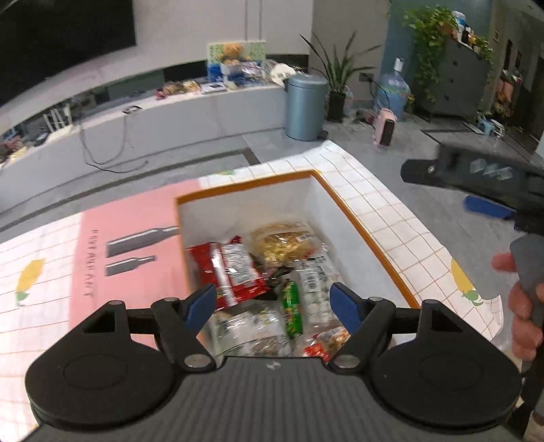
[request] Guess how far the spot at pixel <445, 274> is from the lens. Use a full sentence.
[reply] In camera coordinates, the spot at pixel <445, 274> has a depth of 38.6cm.
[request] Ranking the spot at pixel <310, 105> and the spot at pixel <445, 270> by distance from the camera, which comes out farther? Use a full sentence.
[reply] Comparing how far the spot at pixel <310, 105> and the spot at pixel <445, 270> are from the camera, the farther is the spot at pixel <310, 105>.
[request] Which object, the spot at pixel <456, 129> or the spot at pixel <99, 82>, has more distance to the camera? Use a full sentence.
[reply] Out of the spot at pixel <456, 129> and the spot at pixel <99, 82>, the one further from the camera is the spot at pixel <456, 129>.
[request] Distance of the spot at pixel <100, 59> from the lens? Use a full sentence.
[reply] The distance between the lens and the spot at pixel <100, 59> is 100.4cm.
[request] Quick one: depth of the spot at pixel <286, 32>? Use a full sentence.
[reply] Relative to the camera, the spot at pixel <286, 32> sits at a depth of 138.1cm.
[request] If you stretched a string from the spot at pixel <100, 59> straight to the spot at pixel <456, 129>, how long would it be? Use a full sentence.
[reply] The spot at pixel <100, 59> and the spot at pixel <456, 129> are 326.2cm apart.
